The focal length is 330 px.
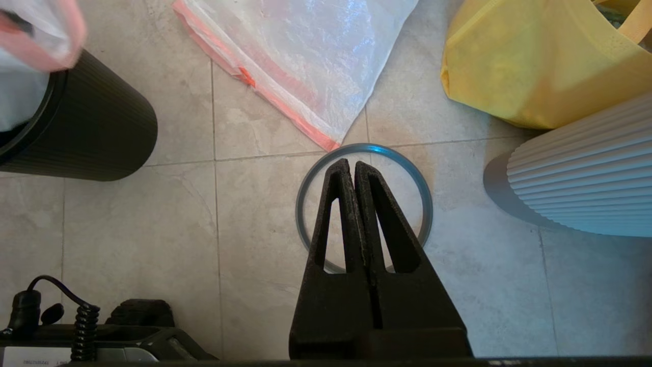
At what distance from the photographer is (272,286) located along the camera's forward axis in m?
0.61

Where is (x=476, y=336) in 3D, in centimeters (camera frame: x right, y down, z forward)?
(27.4, 27.9, 58.8)

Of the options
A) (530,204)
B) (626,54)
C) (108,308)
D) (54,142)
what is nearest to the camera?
(626,54)

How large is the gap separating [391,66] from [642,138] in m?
0.43

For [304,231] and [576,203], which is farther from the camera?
[304,231]

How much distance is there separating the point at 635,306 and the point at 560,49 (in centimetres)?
52.9

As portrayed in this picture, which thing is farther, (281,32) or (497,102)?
(281,32)

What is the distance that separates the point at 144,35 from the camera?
65.9 cm

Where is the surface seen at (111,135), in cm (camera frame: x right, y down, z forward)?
(-34.8, -8.1, 51.4)

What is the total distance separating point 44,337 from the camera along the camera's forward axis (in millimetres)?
384

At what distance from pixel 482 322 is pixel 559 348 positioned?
14.9cm

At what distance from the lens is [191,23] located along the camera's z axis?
614 millimetres

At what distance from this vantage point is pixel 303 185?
624mm

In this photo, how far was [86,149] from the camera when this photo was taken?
48.0cm

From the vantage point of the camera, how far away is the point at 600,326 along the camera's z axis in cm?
58.7

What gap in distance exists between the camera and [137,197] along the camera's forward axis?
0.63 metres

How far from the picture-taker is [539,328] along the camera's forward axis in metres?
0.59

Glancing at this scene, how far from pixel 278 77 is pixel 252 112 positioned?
3.37 inches

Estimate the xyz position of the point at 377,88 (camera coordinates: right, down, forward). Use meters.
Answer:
(0.098, -0.191, 0.640)

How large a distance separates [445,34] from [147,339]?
71.1cm

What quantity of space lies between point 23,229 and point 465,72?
89.3cm

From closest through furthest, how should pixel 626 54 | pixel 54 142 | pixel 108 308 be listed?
1. pixel 626 54
2. pixel 54 142
3. pixel 108 308

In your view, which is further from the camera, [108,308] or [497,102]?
[108,308]
